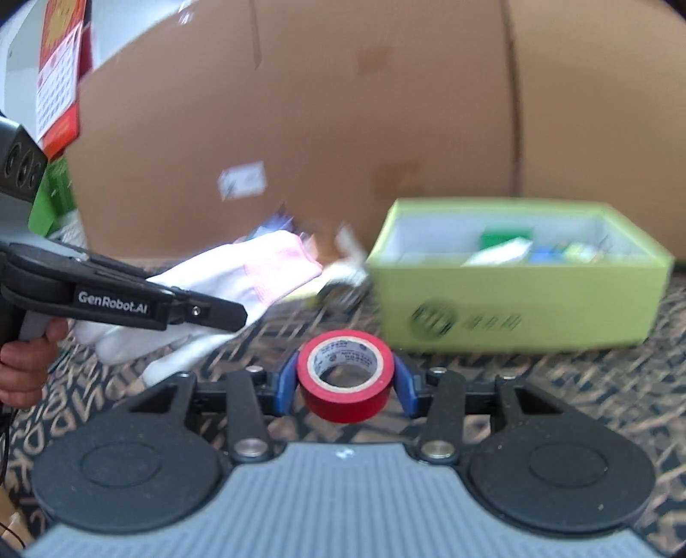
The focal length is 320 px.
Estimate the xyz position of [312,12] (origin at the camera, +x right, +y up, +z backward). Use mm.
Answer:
(-41, 354, -316)

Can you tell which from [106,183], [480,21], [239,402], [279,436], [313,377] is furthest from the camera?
[106,183]

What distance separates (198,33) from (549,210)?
1.875ft

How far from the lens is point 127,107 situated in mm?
451

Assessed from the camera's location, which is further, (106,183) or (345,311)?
(106,183)

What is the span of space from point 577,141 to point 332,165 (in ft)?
1.10

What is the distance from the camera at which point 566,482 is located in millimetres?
38

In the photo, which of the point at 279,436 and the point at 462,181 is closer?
the point at 279,436

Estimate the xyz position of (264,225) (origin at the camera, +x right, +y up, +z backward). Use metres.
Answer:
(-0.113, 0.075, -0.443)

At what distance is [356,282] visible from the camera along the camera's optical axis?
0.36 m

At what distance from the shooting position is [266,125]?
409 millimetres

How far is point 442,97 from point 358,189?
0.552ft

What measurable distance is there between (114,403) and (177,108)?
1.490ft

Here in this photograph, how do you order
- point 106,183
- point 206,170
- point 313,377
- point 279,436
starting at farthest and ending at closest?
1. point 106,183
2. point 206,170
3. point 279,436
4. point 313,377

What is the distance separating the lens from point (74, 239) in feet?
2.28

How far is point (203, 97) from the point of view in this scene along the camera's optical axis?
1.340 feet

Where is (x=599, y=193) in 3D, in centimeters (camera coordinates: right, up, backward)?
(34.6, 11.4, -31.8)

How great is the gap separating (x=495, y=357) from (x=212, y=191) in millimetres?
464

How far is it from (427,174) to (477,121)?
100 millimetres

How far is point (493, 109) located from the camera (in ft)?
1.07

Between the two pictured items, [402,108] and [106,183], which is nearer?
[402,108]

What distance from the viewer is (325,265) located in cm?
40.7

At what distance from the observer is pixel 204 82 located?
0.40 metres
